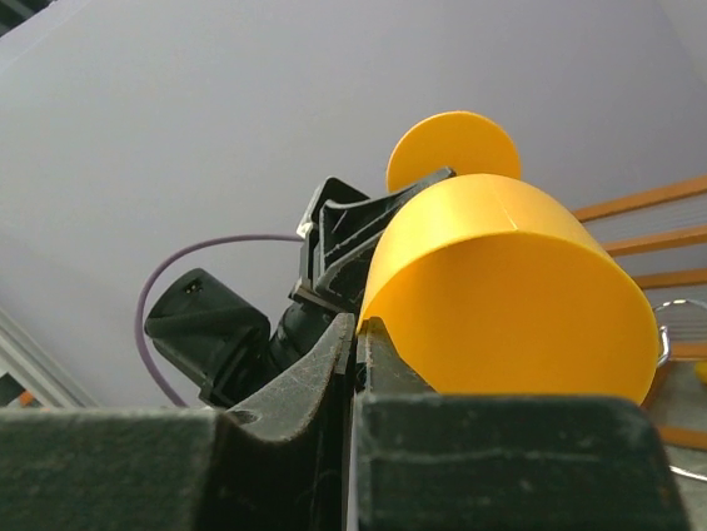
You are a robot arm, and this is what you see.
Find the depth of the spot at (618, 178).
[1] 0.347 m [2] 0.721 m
[2]
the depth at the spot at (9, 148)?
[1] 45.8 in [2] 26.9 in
[2]
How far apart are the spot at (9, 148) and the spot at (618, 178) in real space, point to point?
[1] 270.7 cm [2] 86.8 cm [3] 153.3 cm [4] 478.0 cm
[2]
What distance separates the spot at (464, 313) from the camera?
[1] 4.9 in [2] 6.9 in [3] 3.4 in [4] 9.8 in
[2]
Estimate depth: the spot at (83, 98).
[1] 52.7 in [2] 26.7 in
[2]
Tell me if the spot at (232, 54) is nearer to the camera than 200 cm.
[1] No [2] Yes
[2]
